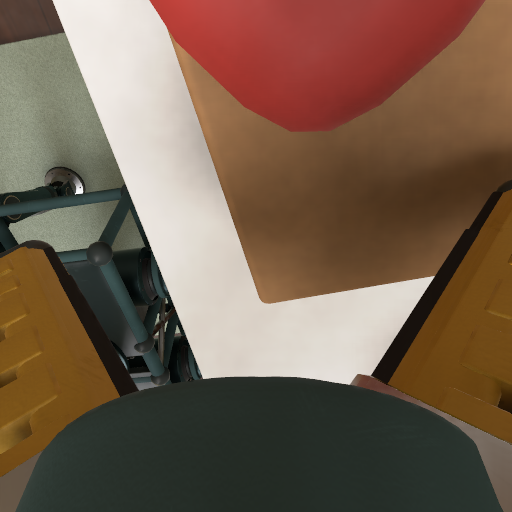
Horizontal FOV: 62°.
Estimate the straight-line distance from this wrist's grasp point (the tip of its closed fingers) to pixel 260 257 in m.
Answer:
0.03

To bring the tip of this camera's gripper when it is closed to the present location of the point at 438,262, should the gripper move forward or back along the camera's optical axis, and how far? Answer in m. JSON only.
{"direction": "forward", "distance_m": 0.028}

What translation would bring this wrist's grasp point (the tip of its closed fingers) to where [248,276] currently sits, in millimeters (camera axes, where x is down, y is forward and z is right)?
(13, 152, -8)

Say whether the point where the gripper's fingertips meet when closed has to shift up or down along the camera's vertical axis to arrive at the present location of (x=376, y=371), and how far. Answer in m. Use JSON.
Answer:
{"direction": "down", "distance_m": 0.018}

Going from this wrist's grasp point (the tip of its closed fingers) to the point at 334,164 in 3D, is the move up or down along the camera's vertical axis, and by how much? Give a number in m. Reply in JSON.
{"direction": "up", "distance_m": 0.027}

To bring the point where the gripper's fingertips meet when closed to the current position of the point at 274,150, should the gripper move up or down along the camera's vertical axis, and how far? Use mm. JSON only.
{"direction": "up", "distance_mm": 31}

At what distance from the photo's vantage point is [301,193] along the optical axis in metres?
0.13

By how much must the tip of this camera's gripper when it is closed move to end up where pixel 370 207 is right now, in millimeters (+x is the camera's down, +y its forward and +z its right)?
(-16, 15, 33)

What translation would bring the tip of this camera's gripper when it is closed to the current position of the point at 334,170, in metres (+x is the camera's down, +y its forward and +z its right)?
(-0.026, 0.008, 0.021)

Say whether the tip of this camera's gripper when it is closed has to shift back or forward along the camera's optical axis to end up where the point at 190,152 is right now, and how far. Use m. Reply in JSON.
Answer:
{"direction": "forward", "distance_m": 0.101}

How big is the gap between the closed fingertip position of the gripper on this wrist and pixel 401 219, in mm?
49

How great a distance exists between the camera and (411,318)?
0.07 metres

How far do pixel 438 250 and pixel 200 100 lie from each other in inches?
3.61

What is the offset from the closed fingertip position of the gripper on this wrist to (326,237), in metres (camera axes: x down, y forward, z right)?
(-0.006, 0.023, 0.021)

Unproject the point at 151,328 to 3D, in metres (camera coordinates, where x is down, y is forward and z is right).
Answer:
(0.123, 0.716, -0.178)

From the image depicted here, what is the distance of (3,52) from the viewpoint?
870mm

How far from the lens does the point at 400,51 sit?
0.188 ft

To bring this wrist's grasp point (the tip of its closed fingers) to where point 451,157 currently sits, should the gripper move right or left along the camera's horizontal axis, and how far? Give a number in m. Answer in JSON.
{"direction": "right", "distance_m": 0.054}

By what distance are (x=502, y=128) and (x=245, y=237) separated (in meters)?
0.08

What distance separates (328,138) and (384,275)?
2.24 inches
